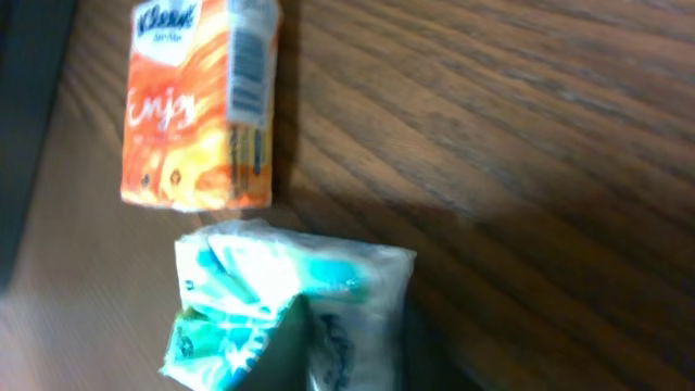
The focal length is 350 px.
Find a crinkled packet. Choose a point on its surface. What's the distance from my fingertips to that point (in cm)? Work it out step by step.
Where the fingertips would meet: pixel (343, 323), depth ≈ 9.5 cm
Crinkled packet: pixel (203, 48), depth ≈ 10.8 cm
Forward = object depth − fingertip depth = 10.8 − 9.5 = 1.3 cm
Right of the fingertips ≈ -4.3 cm
Down from the fingertips ≈ -8.0 cm
Straight-line distance = √(forward² + right² + down²) = √(1.3² + (-4.3)² + (-8.0)²) = 9.2 cm
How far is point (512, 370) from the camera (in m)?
0.085
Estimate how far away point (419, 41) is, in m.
0.099
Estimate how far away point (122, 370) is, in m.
0.180
